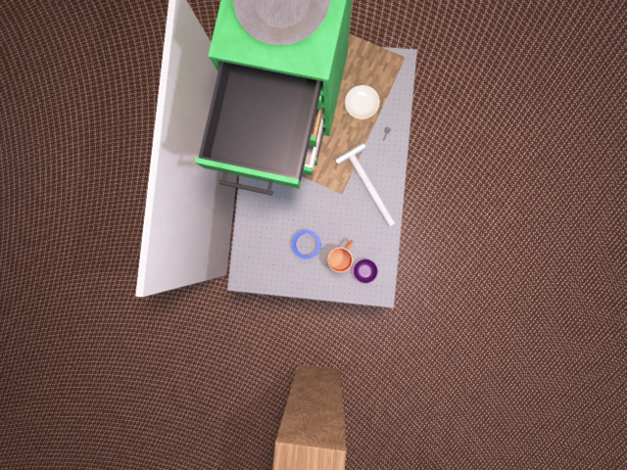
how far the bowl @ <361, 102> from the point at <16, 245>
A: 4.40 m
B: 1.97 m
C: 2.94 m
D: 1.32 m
B
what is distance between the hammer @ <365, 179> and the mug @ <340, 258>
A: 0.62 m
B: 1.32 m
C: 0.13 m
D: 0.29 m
D
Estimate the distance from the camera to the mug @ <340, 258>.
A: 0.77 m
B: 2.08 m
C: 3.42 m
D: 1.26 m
D
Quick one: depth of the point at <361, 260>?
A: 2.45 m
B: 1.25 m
B
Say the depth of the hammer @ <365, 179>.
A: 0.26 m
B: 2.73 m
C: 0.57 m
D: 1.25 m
D
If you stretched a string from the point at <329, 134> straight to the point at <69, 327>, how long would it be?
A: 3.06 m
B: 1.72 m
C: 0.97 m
B
